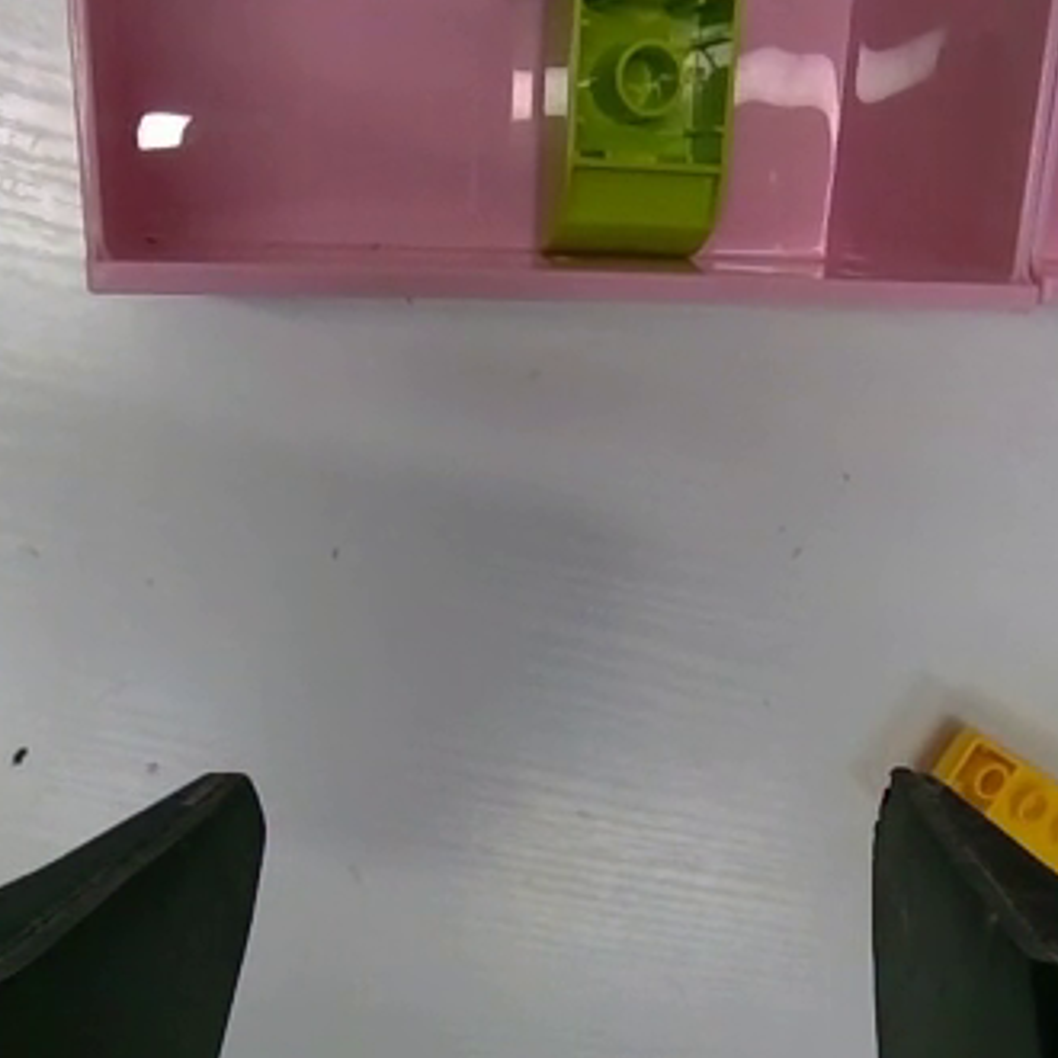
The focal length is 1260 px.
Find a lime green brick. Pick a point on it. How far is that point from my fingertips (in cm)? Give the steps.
Where the fingertips would meet: at (516, 810), depth ~ 14.9 cm
Lime green brick: at (649, 49), depth ~ 22.8 cm
Ahead = object depth - fingertip depth = 22.8 - 14.9 = 7.9 cm
Right of the fingertips ~ 2.1 cm
Down from the fingertips ~ -12.9 cm
Total distance = sqrt(ahead**2 + right**2 + down**2) = sqrt(7.9**2 + 2.1**2 + (-12.9)**2) = 15.3 cm
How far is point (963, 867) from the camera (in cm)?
11.0
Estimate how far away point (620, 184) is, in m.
0.23
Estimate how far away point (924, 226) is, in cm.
23.6
